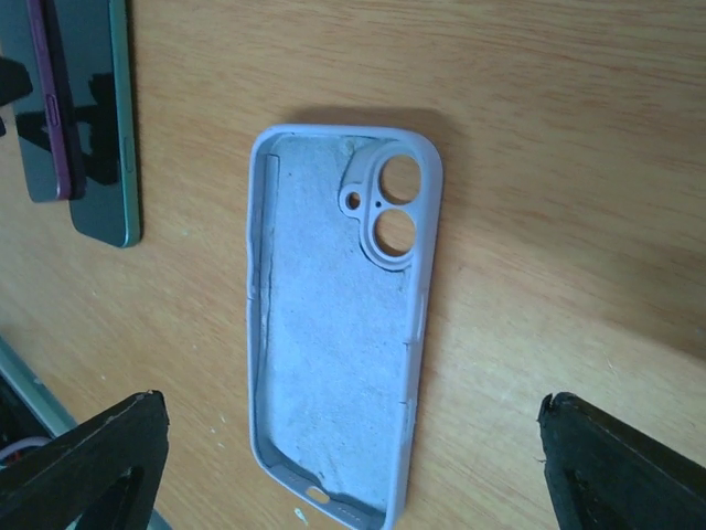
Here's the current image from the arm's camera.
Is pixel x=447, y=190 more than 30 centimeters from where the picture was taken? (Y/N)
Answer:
N
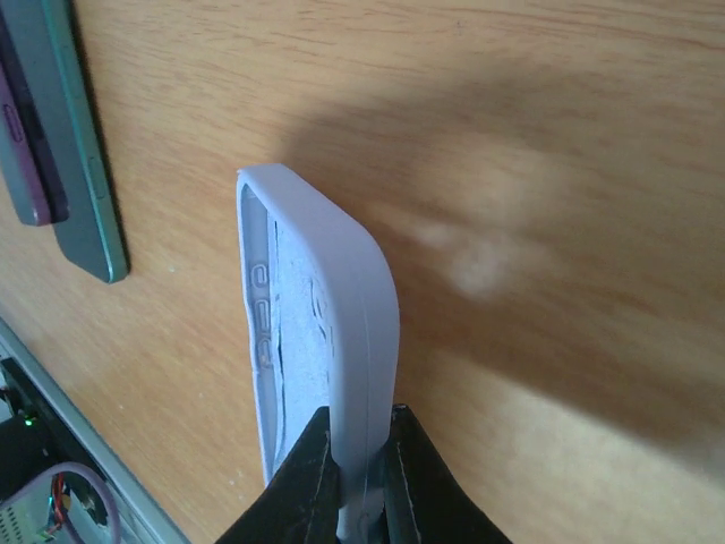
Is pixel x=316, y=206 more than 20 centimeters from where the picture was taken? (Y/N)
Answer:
N
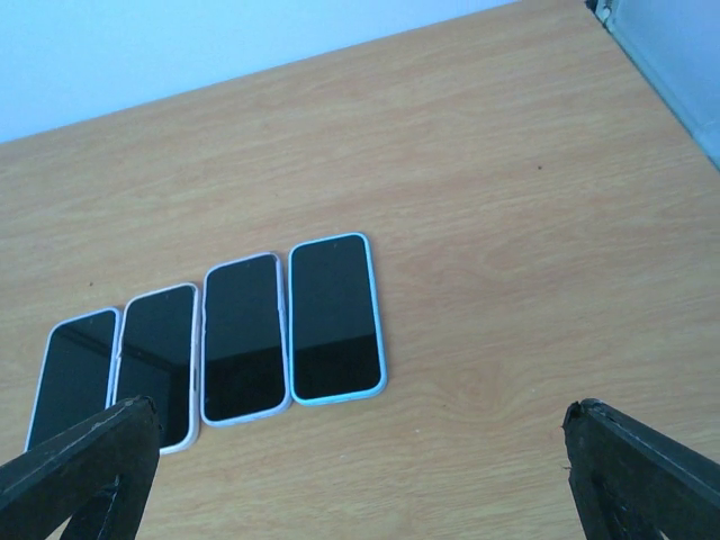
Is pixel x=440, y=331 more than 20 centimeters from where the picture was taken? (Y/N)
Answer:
Y
